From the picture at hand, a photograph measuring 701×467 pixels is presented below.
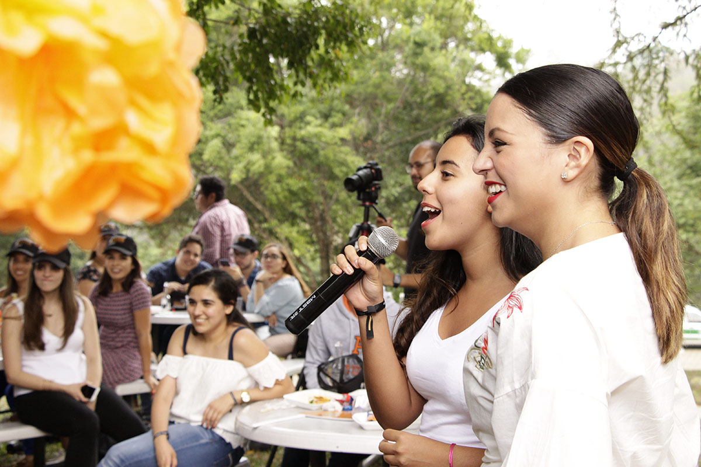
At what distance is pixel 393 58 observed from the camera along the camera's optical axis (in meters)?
12.2

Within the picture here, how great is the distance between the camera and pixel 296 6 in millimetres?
5789

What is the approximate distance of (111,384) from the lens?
5020mm

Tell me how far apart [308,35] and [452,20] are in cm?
685

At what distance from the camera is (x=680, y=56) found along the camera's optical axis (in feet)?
16.5

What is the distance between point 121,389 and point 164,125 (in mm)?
5146

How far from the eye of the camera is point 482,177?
190 cm

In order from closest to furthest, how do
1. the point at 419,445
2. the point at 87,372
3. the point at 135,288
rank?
the point at 419,445 → the point at 87,372 → the point at 135,288

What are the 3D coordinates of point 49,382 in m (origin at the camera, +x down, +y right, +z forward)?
(1.03, -2.07, 4.12)

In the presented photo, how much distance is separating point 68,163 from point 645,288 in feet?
3.87

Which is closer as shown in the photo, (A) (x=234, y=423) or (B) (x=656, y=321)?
(B) (x=656, y=321)

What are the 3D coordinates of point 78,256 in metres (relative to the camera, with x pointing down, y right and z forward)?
(0.58, -6.84, 15.02)

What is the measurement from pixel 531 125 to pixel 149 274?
22.4ft

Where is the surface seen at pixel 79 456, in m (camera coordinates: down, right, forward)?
(1.50, -1.82, 4.00)

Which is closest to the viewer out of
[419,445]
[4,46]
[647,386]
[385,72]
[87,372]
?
[4,46]

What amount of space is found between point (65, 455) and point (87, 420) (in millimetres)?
249

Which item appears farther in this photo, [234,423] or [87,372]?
[87,372]

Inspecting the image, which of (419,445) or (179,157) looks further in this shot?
(419,445)

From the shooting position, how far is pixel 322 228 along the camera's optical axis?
515 inches

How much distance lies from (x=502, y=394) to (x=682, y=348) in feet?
1.59

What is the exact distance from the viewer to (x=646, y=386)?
3.70ft

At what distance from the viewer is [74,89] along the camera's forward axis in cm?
38

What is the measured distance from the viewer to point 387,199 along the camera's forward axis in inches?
486
